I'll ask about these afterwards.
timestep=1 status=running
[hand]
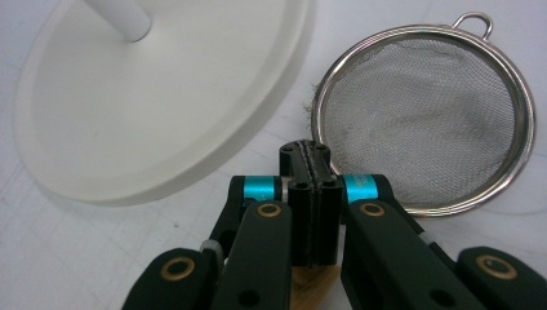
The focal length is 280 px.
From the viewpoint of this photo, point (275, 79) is 0.123m away.
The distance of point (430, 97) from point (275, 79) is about 0.063m.
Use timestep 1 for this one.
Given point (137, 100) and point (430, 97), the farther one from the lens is point (137, 100).
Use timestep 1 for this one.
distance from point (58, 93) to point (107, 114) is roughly 0.054m
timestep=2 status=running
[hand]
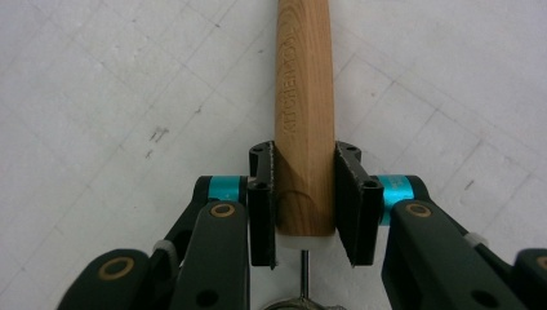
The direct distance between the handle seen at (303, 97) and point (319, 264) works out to 0.062m.
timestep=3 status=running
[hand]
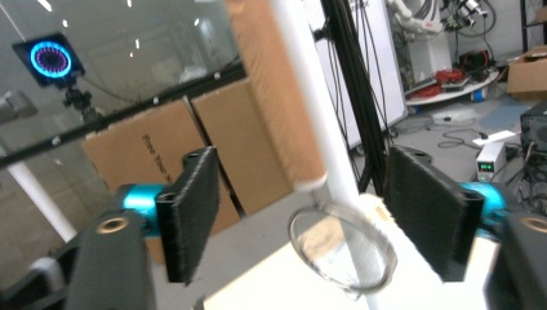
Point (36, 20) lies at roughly 1.926m from the camera.
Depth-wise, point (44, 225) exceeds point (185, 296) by 0.556m.
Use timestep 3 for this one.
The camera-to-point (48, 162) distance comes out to 2.089m.
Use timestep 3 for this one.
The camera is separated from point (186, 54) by 2.356m.
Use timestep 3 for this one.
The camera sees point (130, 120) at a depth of 1.675m.
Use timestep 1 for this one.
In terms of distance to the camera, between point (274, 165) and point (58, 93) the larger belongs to point (58, 93).
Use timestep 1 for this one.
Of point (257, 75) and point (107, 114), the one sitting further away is point (107, 114).
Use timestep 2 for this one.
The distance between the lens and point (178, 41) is 0.127m.
